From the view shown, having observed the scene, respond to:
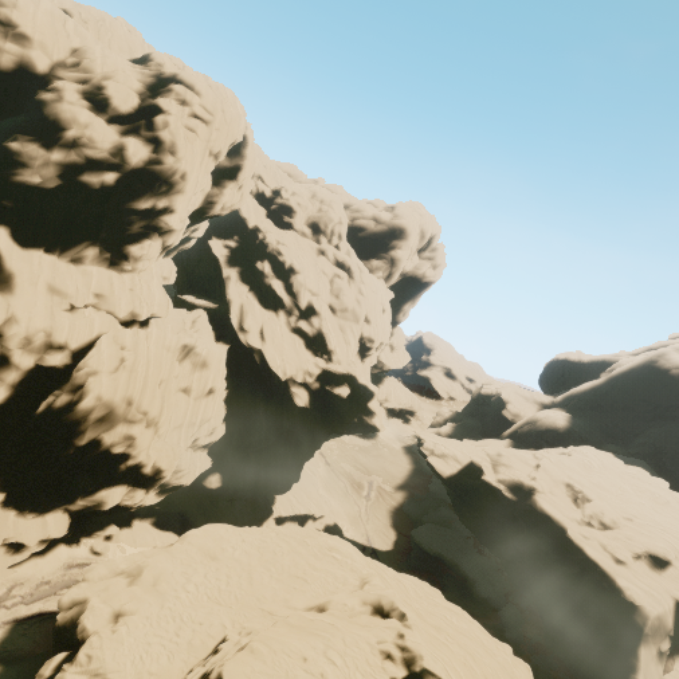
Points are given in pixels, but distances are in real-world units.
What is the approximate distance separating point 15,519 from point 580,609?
148ft

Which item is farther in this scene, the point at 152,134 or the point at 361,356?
the point at 361,356

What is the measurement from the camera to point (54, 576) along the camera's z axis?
30690 mm

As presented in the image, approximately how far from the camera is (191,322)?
46454 mm

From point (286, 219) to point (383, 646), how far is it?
5509 centimetres

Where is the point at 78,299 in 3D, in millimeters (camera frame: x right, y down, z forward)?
(-17944, -2737, 30757)

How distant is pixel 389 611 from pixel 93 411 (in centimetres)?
2273

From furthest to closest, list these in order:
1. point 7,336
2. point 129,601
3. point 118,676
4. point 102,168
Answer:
1. point 102,168
2. point 7,336
3. point 129,601
4. point 118,676

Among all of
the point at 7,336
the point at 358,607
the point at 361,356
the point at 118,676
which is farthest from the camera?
the point at 361,356

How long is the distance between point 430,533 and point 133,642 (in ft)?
149

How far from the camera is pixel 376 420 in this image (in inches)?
1987

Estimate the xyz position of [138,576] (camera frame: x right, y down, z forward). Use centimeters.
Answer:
(-1142, 1356, 2514)

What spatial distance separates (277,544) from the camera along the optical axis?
94.8ft

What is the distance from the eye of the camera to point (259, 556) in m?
27.6

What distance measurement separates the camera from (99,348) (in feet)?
98.1

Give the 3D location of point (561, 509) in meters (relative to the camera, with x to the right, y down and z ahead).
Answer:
(23.42, 17.84, 43.76)

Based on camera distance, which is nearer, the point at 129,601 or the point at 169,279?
the point at 129,601

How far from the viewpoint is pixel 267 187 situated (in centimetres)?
6547

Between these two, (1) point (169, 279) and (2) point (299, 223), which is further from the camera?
(2) point (299, 223)

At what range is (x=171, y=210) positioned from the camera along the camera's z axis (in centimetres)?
3485

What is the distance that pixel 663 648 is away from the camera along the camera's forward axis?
33.4 meters

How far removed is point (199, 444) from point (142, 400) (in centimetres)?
1122

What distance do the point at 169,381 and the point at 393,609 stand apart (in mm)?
24619
